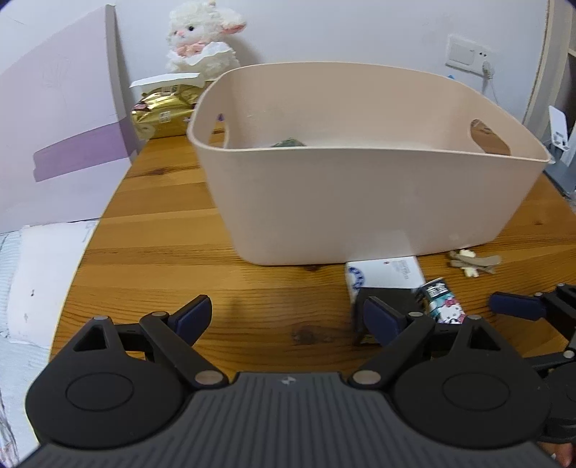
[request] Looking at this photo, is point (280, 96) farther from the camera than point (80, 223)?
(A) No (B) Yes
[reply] A
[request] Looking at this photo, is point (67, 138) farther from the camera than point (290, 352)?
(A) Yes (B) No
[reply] A
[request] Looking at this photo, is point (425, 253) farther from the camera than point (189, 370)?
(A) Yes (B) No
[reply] A
